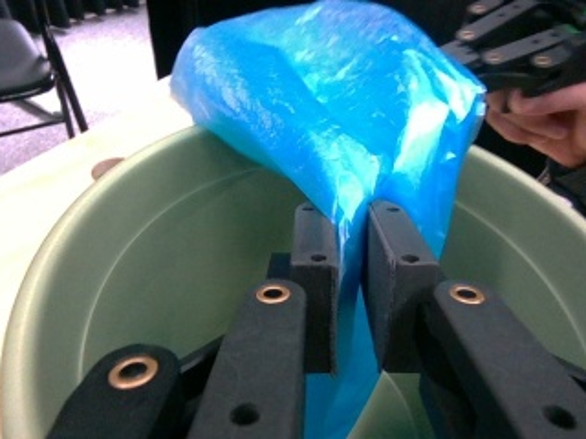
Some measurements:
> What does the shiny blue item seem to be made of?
Thin plastic
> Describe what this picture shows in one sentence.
A black gripper pinches a crumpled blue bag over a pale green bin, with a hand and another black gripper at the upper right.
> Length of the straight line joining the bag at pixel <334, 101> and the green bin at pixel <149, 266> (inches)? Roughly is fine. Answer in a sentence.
The distance of the bag at pixel <334, 101> from the green bin at pixel <149, 266> is about 4in.
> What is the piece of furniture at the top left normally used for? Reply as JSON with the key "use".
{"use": "sitting on"}
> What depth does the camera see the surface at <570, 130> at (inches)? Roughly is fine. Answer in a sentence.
The camera sees the surface at <570, 130> at a depth of 10in.
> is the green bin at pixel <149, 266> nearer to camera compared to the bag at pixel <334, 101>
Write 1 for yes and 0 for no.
0
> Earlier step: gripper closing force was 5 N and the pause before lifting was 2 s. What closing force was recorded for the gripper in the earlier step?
The recorded closing force was 5 N.
